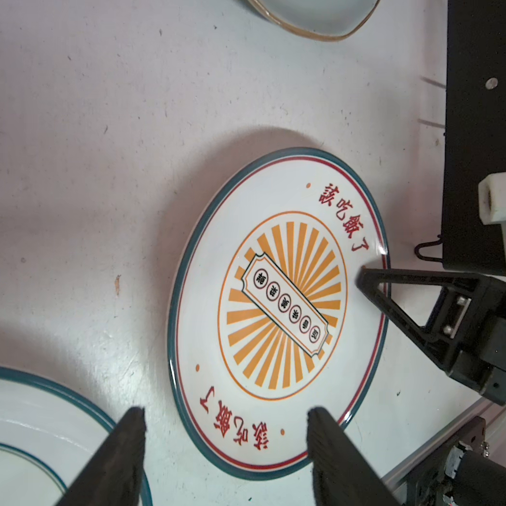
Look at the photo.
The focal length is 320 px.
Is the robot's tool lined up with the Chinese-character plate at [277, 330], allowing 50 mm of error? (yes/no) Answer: No
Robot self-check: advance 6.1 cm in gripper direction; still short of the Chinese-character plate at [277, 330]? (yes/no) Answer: Yes
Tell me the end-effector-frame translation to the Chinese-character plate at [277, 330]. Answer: Right 35 mm, down 62 mm, forward 111 mm
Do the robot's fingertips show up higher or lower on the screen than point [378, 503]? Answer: Higher
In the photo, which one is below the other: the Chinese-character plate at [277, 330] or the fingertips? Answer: The fingertips
